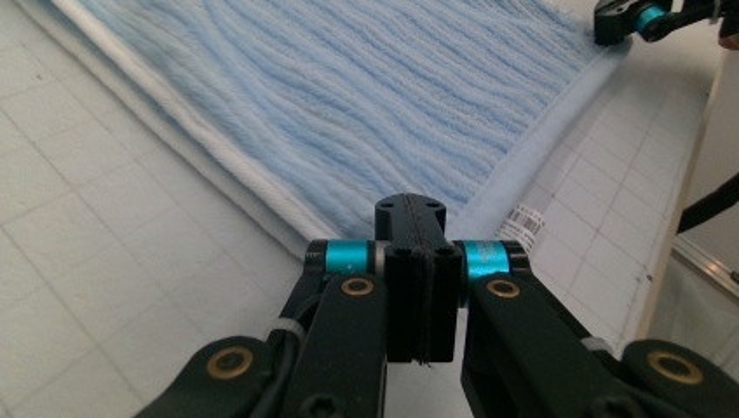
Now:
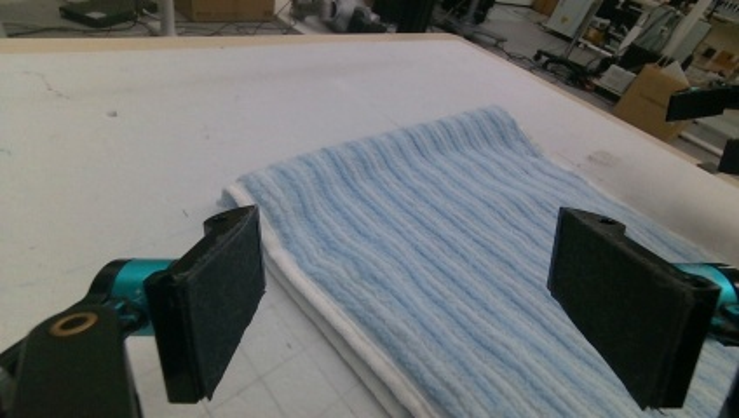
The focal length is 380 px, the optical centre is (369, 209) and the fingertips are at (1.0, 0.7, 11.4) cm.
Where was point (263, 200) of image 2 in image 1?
out of view
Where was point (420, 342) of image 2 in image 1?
[193, 55]
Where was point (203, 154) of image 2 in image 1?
out of view
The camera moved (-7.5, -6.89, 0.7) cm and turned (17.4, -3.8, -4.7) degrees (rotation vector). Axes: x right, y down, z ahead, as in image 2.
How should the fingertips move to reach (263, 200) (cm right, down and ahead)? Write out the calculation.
Same point in image 1: out of view, so can't triangulate
Estimated depth ≈ 20.2 cm
Right of the camera = (x - centre x) * depth / focal length = (263 - 369) * 20.2 / 380 = -5.6 cm
Down from the camera = (y - centre y) * depth / focal length = (200 - 209) * 20.2 / 380 = -0.5 cm
From the fingertips = (right, down, depth) - fingertips = (-5.6, -0.5, 20.2) - (1.0, 0.7, 11.4) = (-6.6, -1.2, 8.8) cm
Between the fingers? no
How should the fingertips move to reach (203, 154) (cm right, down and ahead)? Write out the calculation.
Same point in image 1: out of view, so can't triangulate
Estimated depth ≈ 22.8 cm
Right of the camera = (x - centre x) * depth / focal length = (203 - 369) * 22.8 / 380 = -10.0 cm
Down from the camera = (y - centre y) * depth / focal length = (154 - 209) * 22.8 / 380 = -3.3 cm
From the fingertips = (right, down, depth) - fingertips = (-10.0, -3.3, 22.8) - (1.0, 0.7, 11.4) = (-11.0, -4.0, 11.4) cm
Between the fingers? no
